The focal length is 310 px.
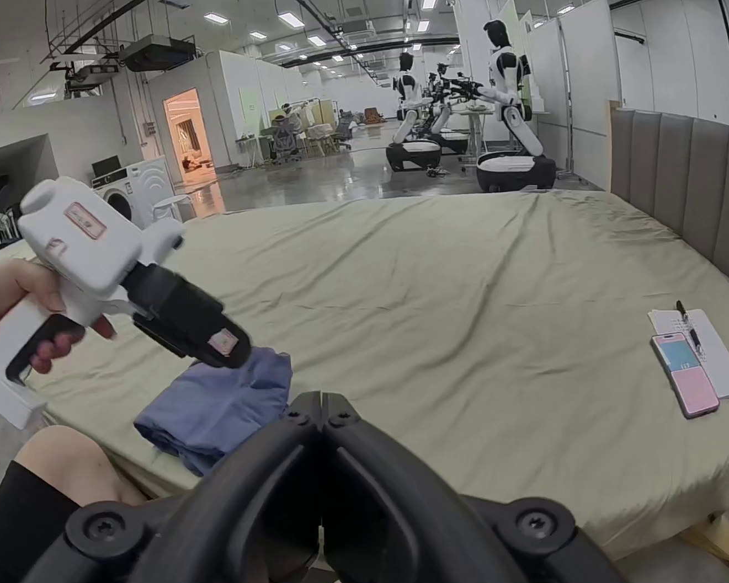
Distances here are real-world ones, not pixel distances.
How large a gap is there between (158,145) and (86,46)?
11.112ft

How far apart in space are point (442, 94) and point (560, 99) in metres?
1.50

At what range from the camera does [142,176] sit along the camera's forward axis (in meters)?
2.28

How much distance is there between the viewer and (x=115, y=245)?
0.19 m

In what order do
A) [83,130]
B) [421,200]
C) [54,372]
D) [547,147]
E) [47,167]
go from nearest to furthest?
[54,372], [421,200], [547,147], [47,167], [83,130]

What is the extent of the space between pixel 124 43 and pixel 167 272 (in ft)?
29.63

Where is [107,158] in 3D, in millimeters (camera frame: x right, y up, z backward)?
(-6061, 3124, -5302)

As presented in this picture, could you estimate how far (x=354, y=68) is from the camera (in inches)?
267.50

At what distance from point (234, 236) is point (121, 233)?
89.9 cm

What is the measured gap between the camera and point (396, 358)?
45.4 centimetres

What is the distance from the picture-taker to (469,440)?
12.81 inches

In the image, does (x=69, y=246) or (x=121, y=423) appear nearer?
(x=69, y=246)

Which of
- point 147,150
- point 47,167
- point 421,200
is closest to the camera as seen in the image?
point 421,200

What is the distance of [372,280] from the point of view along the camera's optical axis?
658 millimetres

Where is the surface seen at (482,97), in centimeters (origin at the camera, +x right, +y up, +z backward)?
(107.8, 162.4, -226.3)

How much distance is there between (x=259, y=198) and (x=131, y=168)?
210.7 centimetres

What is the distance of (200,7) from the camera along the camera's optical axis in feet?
16.63

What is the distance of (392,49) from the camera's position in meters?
6.65

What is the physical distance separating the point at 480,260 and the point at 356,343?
368mm

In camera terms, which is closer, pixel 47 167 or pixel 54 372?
pixel 54 372

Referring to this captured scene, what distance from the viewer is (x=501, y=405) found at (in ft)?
1.18

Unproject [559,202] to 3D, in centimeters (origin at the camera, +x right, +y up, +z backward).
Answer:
(72.1, 30.3, -98.7)
